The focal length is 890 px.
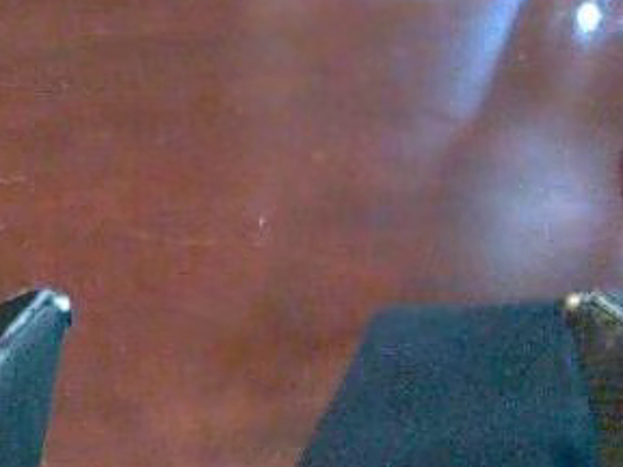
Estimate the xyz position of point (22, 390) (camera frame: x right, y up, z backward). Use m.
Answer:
(-0.031, -0.017, -0.094)

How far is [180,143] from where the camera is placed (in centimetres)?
35.6

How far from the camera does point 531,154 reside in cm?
35.0

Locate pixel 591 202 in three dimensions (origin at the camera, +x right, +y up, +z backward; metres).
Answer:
(0.102, 0.012, -0.330)

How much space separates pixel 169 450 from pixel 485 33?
0.830 ft

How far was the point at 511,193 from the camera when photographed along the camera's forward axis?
0.333m

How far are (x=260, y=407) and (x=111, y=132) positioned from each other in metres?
0.151

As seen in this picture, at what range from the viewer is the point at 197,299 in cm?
29.8

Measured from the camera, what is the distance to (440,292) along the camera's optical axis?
29.9 centimetres

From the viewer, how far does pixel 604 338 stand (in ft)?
0.347

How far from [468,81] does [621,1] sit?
10.7 centimetres

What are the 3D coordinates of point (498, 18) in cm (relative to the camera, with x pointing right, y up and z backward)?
(8.9, 10.4, -42.2)

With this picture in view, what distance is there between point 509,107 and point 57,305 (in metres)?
0.294

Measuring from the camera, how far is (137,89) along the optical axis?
38.4 cm

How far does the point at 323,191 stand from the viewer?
335mm

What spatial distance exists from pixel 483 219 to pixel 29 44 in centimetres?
23.5

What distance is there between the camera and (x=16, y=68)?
399 millimetres

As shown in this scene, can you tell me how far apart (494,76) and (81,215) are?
0.188 meters
